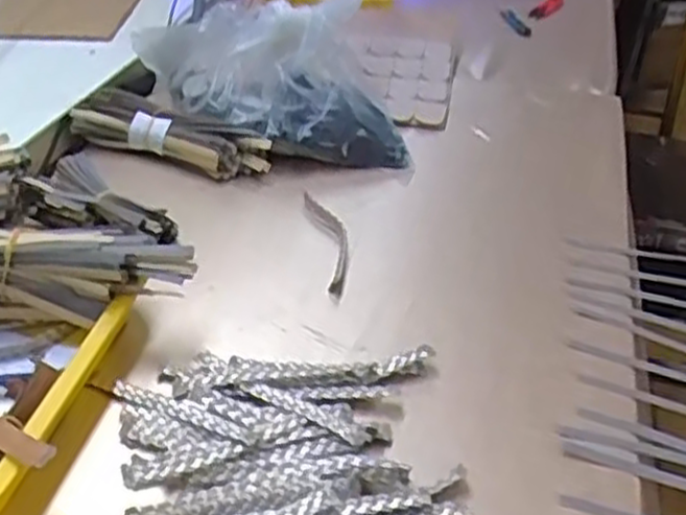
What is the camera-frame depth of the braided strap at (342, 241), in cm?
70.5
